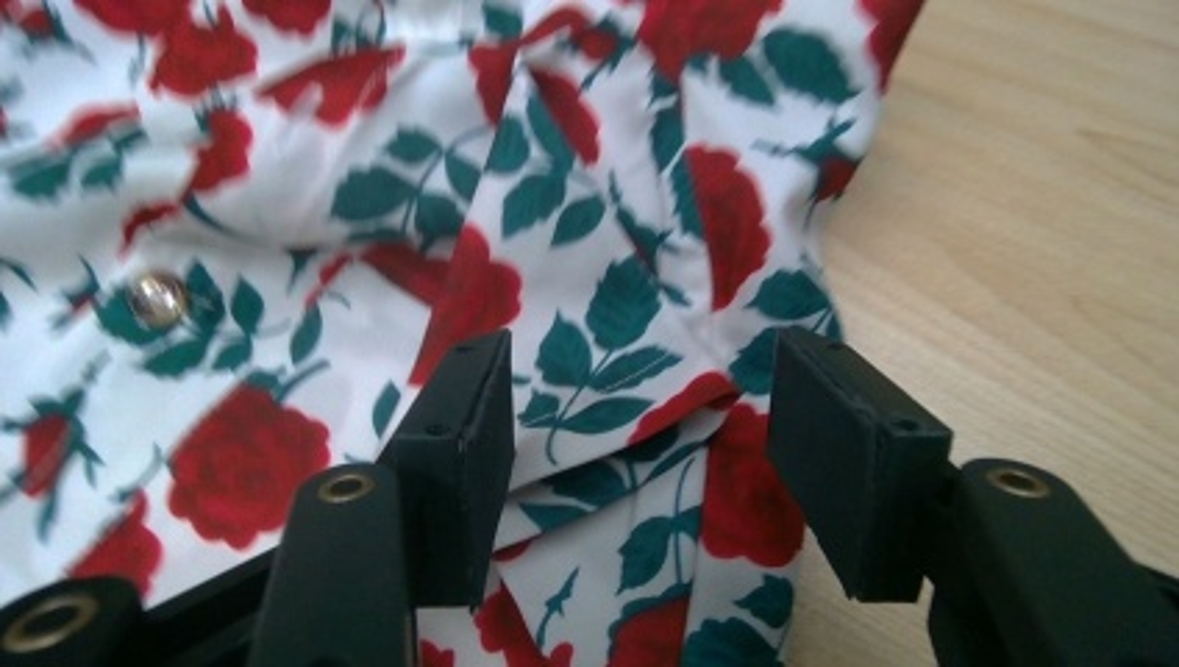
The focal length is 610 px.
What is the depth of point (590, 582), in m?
0.118
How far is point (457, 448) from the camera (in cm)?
7.0
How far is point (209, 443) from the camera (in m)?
0.131
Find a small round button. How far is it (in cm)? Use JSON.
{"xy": [157, 298], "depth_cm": 14.4}
